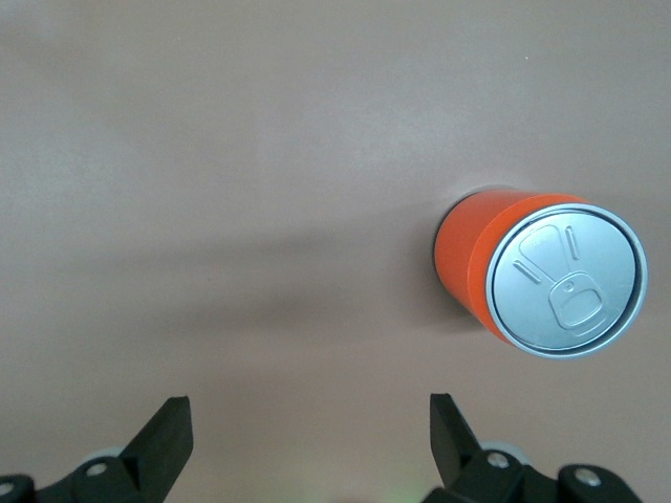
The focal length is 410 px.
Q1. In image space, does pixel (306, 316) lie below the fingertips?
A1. no

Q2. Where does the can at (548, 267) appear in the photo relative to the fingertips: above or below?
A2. above

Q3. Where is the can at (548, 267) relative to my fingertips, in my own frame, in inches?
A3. 8.9 right / 0.6 up / 9.7 forward

